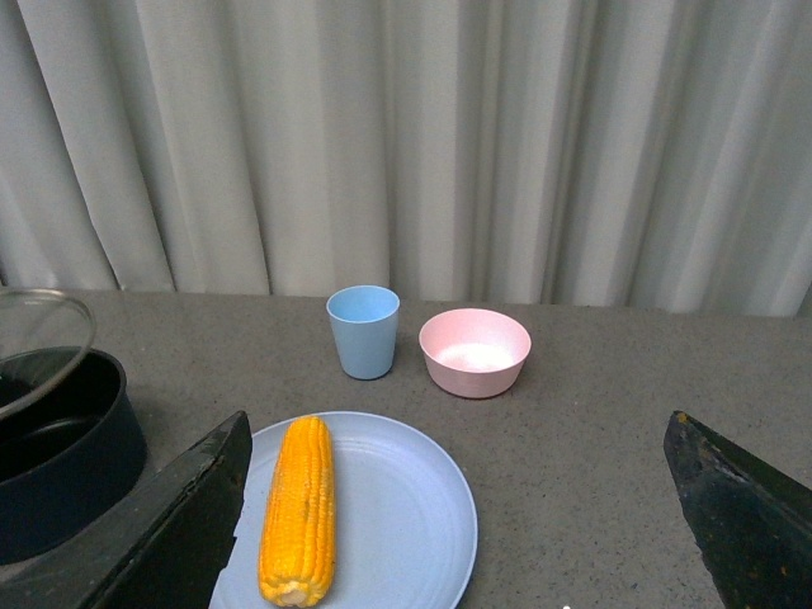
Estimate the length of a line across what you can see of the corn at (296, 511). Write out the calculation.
Physical size ≈ 4.8 cm
Endpoints: (267, 511), (334, 511)
Size in pixels = 334 − 267 = 67 px
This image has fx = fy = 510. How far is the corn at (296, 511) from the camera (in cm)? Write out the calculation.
Depth = focal length × physical size ÷ size in pixels = 510 × 4.8 ÷ 67 = 36.5 cm
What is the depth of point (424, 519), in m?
0.397
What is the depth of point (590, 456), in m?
0.462
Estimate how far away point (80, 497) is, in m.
0.388
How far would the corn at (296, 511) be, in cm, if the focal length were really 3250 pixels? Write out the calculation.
Depth = focal length × physical size ÷ size in pixels = 3250 × 4.8 ÷ 67 = 232.8 cm
